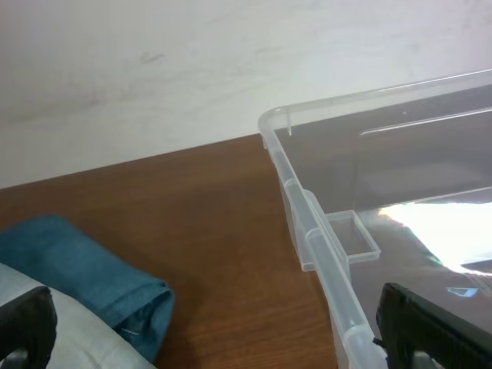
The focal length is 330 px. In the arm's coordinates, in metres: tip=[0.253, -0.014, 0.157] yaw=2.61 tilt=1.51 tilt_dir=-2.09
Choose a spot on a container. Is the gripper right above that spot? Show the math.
Container: at (408, 162)
Spot straight below the gripper: below the picture
Error right in the picture ≈ 0.181 m
Error up in the picture ≈ 0.249 m
Picture right, in the arm's axes = (cos(yaw), sin(yaw)) = (cos(2.61), sin(2.61)) = (-0.862, 0.507)
Picture up, in the arm's axes = (-sin(yaw), cos(yaw)) = (-0.507, -0.862)
Move = error right · picture right + error up · picture up = 0.181 · (-0.862, 0.507) + 0.249 · (-0.507, -0.862) = (-0.282, -0.123) m
Target = tip + move = (0.253, -0.014) + (-0.282, -0.123) = (-0.029, -0.137) m
Length of the move = √((-0.282)² + (-0.123)²) = 0.308 m
Lined up (within 0.02 m)? 0.308 ≥ 0.02, so no
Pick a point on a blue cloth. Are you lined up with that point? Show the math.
Blue cloth: at (41, 247)
Spot straight below the gripper: below the picture
Error right in the picture ≈ -0.209 m
Error up in the picture ≈ 0.197 m
Picture right, in the arm's axes = (cos(yaw), sin(yaw)) = (cos(2.61), sin(2.61)) = (-0.862, 0.507)
Picture up, in the arm's axes = (-sin(yaw), cos(yaw)) = (-0.507, -0.862)
Move = error right · picture right + error up · picture up = -0.209 · (-0.862, 0.507) + 0.197 · (-0.507, -0.862) = (0.080, -0.276) m
Target = tip + move = (0.253, -0.014) + (0.080, -0.276) = (0.333, -0.290) m
Length of the move = √(0.080² + (-0.276)²) = 0.287 m
Lined up (within 0.02 m)? 0.287 ≥ 0.02, so no
